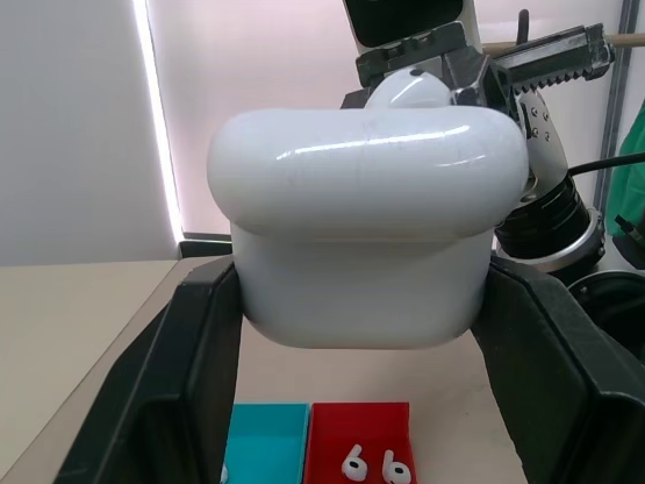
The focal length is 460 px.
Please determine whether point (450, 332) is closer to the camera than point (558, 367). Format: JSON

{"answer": false}

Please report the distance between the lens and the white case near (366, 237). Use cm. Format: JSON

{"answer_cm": 8}

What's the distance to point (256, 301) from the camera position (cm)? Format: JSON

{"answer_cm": 9}

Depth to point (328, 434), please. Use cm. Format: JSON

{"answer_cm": 34}

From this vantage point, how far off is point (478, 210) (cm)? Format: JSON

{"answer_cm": 7}

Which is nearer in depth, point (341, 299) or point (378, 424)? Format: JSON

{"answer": "point (341, 299)"}

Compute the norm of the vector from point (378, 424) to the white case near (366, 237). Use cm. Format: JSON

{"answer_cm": 29}

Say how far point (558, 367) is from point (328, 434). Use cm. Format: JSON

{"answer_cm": 31}

